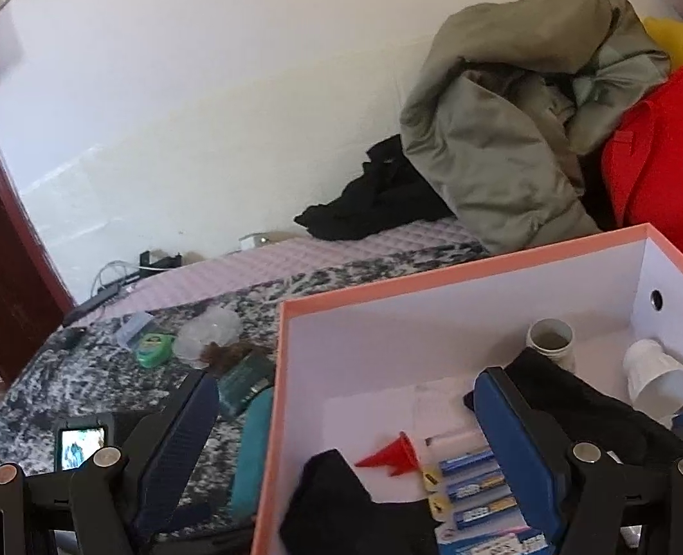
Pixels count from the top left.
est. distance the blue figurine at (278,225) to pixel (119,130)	Blue figurine not found
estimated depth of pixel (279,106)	71 centimeters
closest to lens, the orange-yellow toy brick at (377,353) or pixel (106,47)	Not visible
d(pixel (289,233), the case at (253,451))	59 centimeters
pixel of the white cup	(658,374)
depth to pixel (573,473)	6 centimeters
